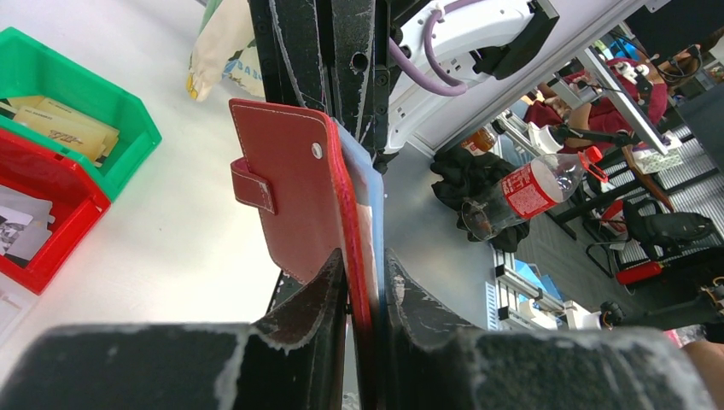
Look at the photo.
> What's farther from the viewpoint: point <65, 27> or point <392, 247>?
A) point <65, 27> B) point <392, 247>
B)
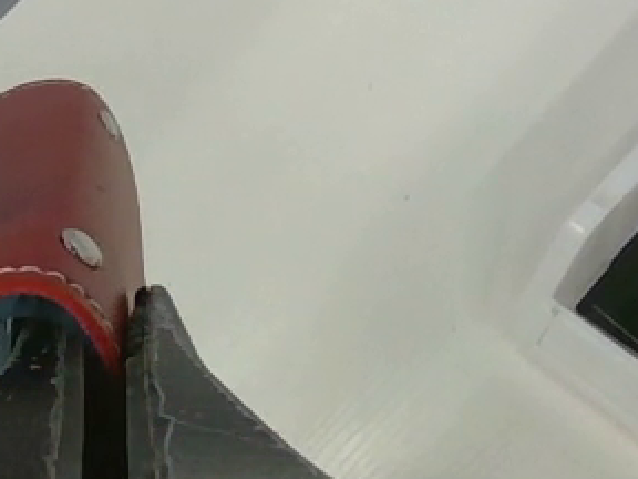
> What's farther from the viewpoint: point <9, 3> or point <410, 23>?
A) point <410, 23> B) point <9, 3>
B)
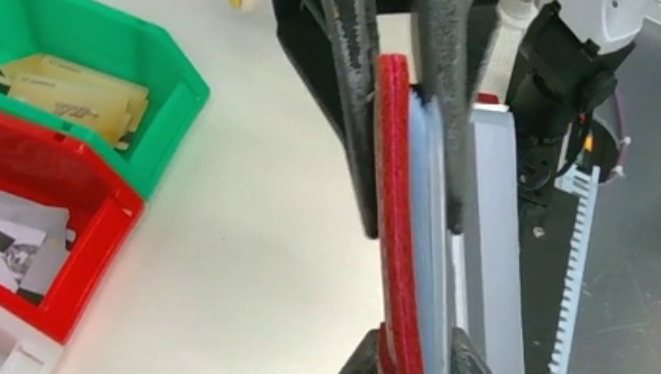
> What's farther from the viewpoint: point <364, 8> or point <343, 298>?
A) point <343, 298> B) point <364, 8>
A)
